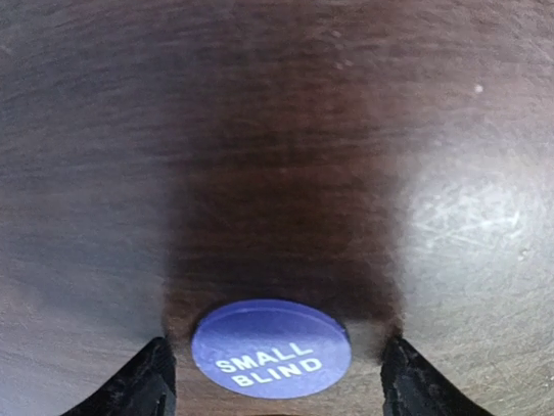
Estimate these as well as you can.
### For a straight-on approach to the purple disc, what lateral and vertical repositioning does the gripper need first? A rough figure will do.
Left 2 millimeters and up 8 millimeters.

